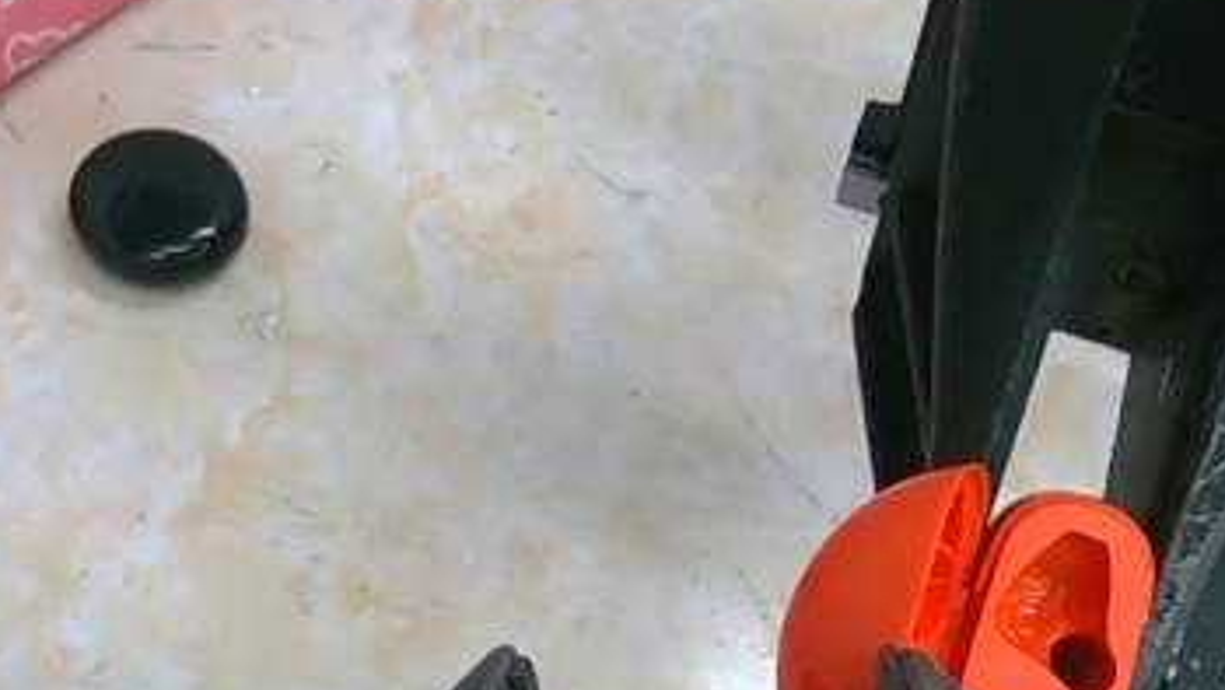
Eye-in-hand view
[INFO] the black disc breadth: 4.7 cm.
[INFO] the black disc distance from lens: 38.6 cm.
